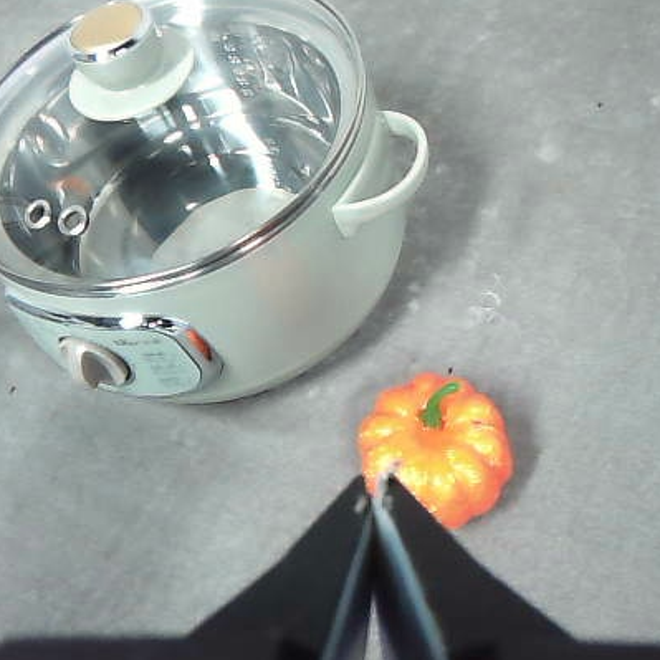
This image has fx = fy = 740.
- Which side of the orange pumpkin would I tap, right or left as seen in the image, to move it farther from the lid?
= left
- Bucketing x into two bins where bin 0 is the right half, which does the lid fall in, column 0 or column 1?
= column 1
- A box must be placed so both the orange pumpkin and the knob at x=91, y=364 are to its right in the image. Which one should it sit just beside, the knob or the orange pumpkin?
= the knob
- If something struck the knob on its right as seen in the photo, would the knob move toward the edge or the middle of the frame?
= the edge
